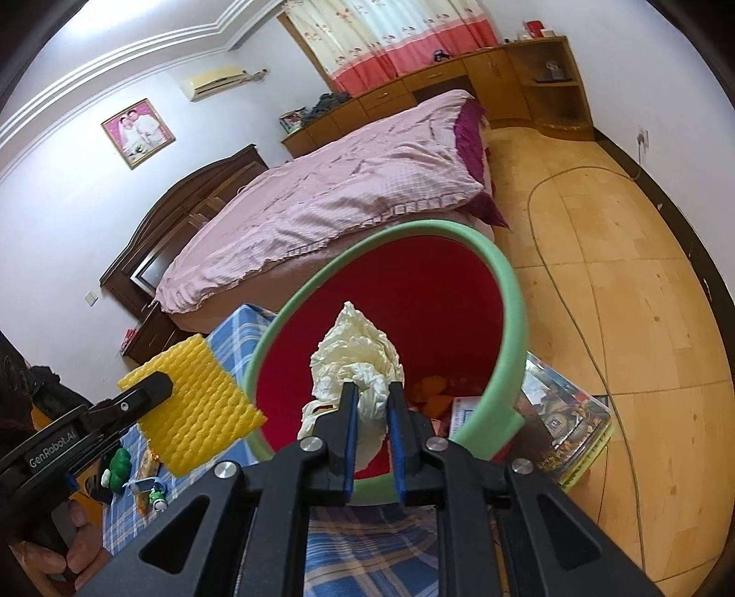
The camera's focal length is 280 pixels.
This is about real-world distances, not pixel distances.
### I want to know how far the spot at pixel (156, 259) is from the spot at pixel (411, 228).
Roughly 2248 millimeters.

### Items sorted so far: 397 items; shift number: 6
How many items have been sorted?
397 items

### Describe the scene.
A tilted view of a bedroom shows a bed with a pink cover, wooden cabinets, patterned curtains and a tan tiled floor. In the foreground, black gripper jaws are at a crumpled cream item in front of a round container with a green rim and red inside. Another gripper on the left is by a yellow, bumpy-textured square, above a blue plaid cloth with small items on it.

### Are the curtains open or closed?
Closed

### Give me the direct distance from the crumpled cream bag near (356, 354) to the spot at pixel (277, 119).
Roughly 3864 millimeters.

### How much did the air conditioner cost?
I can't tell the air conditioner's price from a photo.

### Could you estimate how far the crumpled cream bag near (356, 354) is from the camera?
Roughly 138 millimeters.

